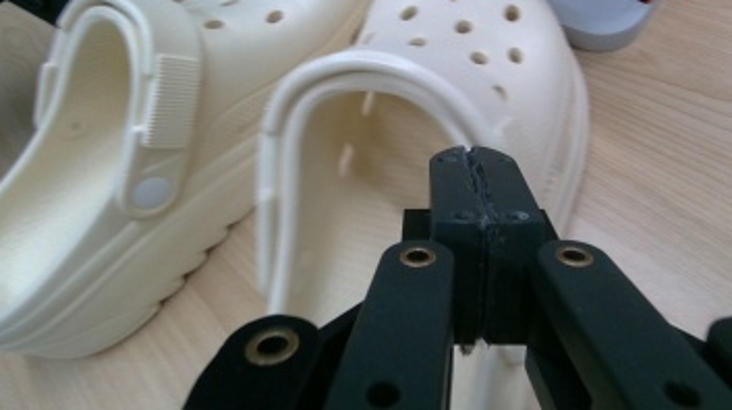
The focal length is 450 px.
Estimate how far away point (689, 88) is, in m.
0.22
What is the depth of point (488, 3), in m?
0.18
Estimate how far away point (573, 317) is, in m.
0.06
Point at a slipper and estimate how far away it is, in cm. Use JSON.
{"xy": [123, 193], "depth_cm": 17.9}
